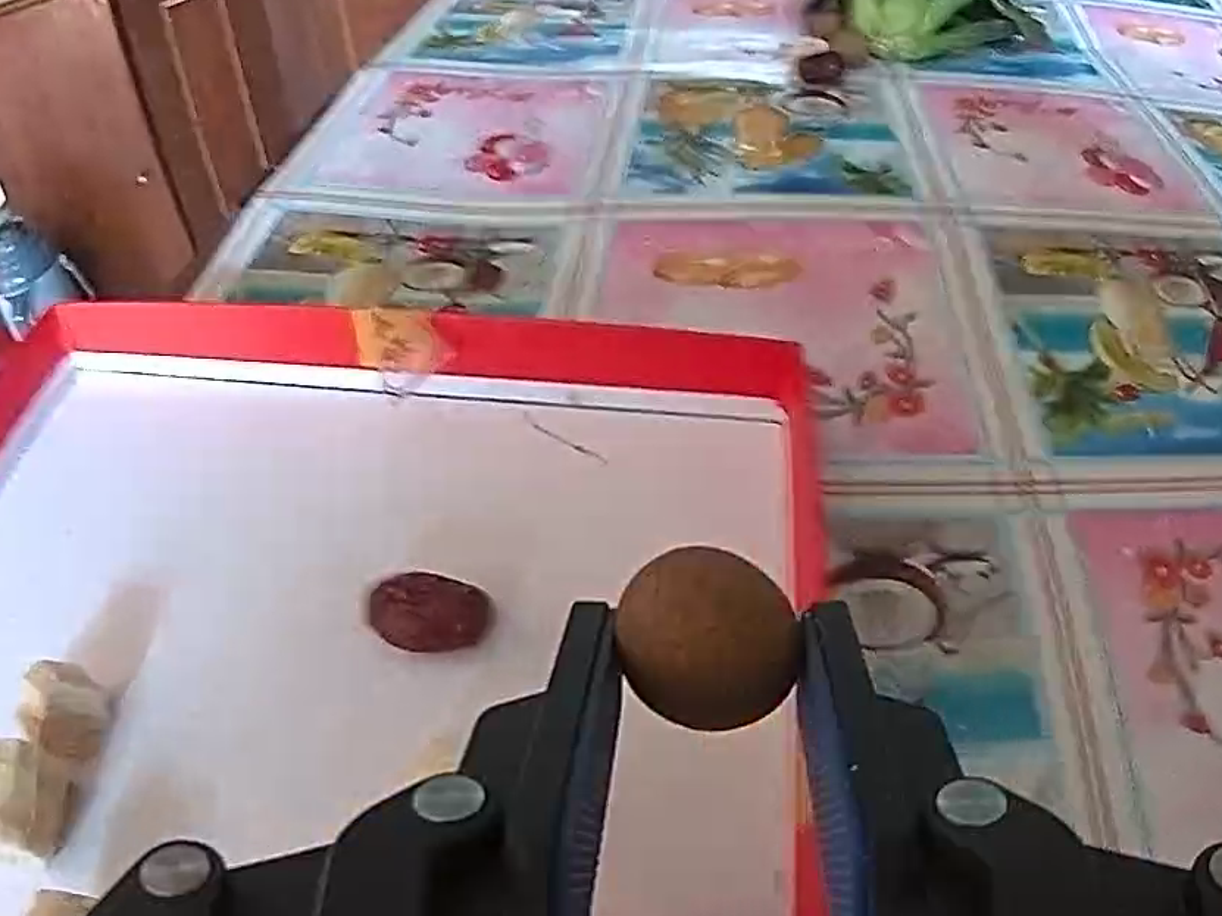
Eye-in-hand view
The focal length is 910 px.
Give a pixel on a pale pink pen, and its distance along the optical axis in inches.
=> not found
Where in the image do you see a round brown fruit, and how far from the camera (in inches)?
=> (709, 638), 4 inches
